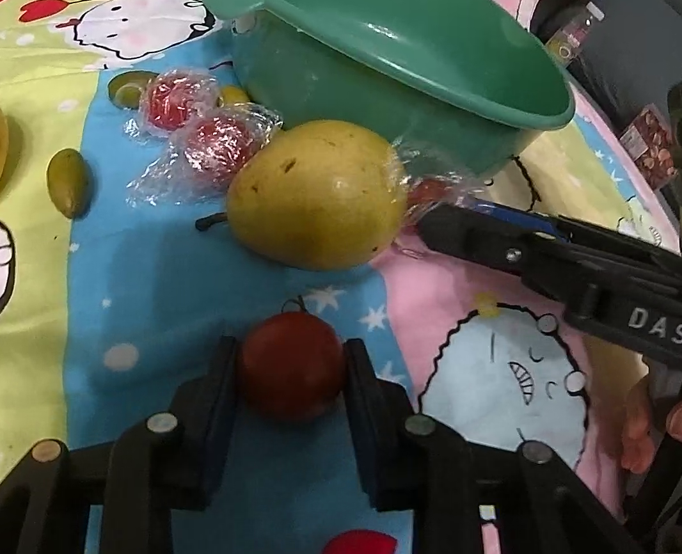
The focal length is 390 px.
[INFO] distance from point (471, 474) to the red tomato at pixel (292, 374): 5.3 cm
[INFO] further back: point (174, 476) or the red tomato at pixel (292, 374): the red tomato at pixel (292, 374)
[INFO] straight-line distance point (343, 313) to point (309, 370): 4.6 cm
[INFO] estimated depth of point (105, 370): 10.5 cm
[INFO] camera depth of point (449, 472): 6.7 cm
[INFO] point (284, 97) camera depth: 15.5 cm
